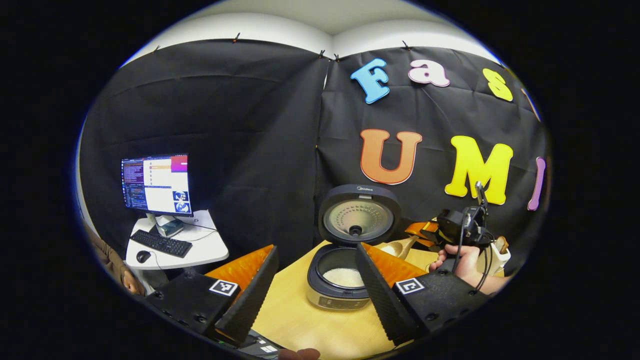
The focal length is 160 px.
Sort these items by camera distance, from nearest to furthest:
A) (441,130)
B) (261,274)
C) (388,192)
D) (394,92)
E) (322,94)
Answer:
(261,274) < (388,192) < (441,130) < (394,92) < (322,94)

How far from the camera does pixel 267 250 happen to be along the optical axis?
12.9 centimetres

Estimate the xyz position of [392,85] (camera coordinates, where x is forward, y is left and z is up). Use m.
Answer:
(0.635, -0.394, 0.588)

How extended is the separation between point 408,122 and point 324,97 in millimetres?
565

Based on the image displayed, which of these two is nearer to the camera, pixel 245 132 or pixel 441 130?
pixel 441 130

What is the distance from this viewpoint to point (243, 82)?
61.4cm

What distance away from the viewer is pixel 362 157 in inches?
31.54

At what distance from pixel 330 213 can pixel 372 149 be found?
51.8 cm

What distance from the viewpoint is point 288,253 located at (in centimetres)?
99.9

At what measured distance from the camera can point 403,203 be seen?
2.158ft

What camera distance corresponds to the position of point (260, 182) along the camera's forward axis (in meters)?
0.826

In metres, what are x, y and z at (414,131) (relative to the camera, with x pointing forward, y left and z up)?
(0.615, -0.449, 0.270)

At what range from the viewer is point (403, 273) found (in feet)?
0.266

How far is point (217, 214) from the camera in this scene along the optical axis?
28.94 inches

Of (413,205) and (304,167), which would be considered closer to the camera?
(413,205)

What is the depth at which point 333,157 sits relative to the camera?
0.893 metres

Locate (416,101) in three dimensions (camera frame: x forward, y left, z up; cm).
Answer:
(57.2, -47.6, 44.7)

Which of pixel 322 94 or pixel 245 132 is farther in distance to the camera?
pixel 322 94

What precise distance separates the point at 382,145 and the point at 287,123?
53.1 cm

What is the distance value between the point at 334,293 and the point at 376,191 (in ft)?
0.893

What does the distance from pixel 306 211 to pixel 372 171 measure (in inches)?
19.54

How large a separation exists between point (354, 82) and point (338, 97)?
163mm

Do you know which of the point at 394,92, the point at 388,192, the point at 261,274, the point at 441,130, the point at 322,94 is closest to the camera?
the point at 261,274
